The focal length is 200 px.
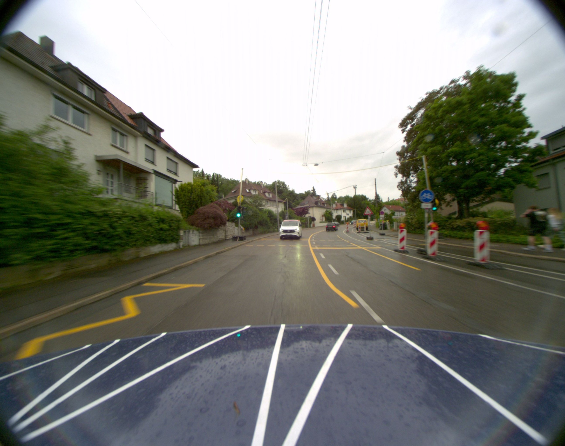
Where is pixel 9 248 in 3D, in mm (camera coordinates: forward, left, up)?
(4503, 6211, -528)

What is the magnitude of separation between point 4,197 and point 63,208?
1253mm

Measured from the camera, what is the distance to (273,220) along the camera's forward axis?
1445 inches

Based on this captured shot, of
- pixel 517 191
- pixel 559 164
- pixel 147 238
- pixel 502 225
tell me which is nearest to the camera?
pixel 147 238

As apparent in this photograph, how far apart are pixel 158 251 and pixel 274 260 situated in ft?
18.8

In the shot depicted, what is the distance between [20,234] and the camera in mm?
4639

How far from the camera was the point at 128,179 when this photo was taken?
557 inches

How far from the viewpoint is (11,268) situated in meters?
4.56

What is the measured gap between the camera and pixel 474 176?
1446cm

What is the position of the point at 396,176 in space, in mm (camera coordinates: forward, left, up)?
(21950, -12505, 5419)

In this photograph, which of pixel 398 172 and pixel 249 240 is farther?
pixel 398 172

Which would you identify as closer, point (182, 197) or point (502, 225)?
point (502, 225)

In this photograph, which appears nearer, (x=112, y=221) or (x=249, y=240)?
(x=112, y=221)

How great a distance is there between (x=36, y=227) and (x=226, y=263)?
546 centimetres

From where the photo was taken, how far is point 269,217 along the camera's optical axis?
117 feet

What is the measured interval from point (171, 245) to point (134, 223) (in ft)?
9.63

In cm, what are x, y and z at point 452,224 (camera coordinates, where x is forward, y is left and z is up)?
(1477, -1257, 3)

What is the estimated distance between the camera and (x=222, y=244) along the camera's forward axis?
572 inches

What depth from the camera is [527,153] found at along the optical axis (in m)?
12.5

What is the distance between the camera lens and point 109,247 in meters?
6.88

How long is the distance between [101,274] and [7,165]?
347 centimetres

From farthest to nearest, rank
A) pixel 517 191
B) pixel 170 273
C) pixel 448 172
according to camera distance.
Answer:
pixel 517 191 → pixel 448 172 → pixel 170 273

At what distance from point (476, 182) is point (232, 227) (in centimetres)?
1916
